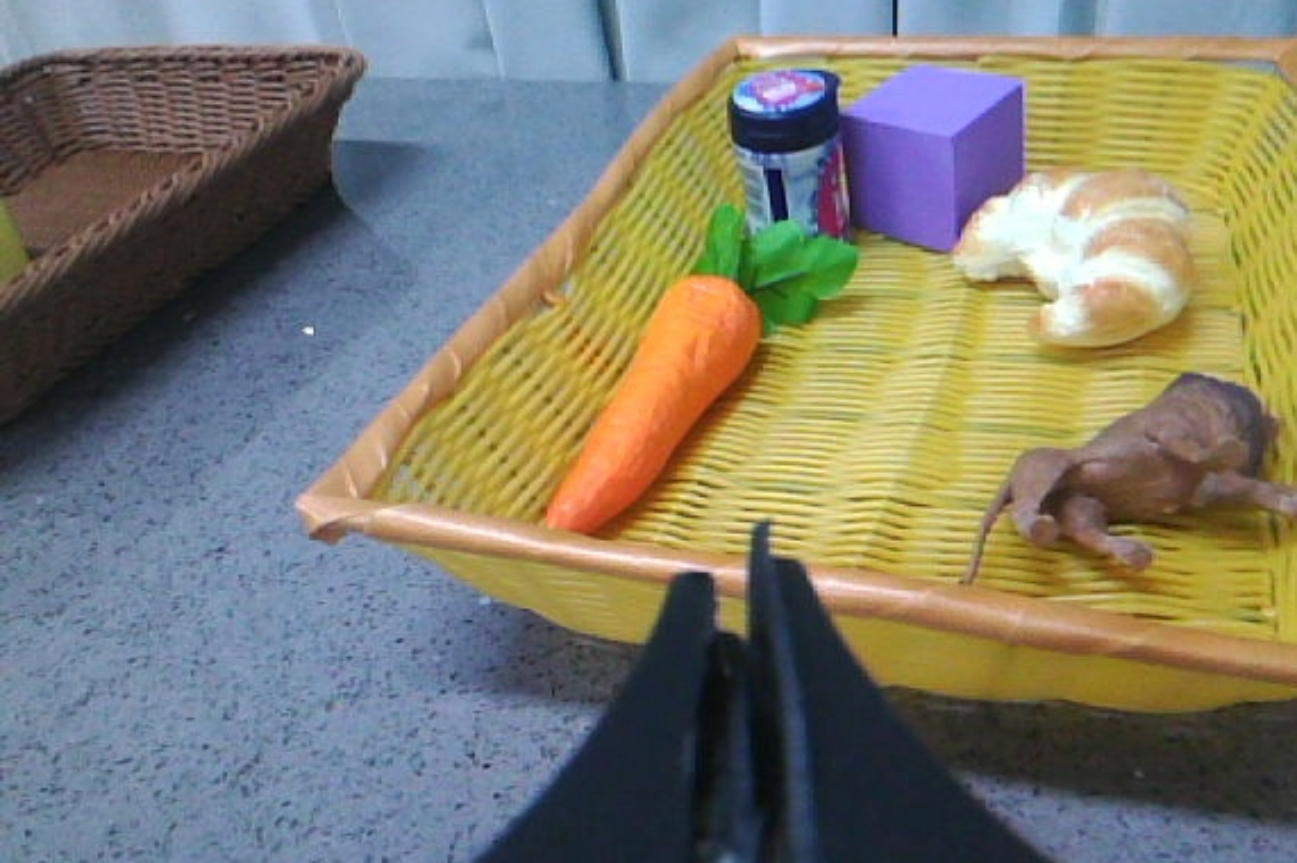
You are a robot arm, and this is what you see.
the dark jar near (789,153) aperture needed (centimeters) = 4
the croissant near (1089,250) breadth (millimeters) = 96
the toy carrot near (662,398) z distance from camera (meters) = 0.38
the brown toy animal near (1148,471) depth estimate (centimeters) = 34
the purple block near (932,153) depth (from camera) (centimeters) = 48
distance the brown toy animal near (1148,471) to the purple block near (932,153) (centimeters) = 19
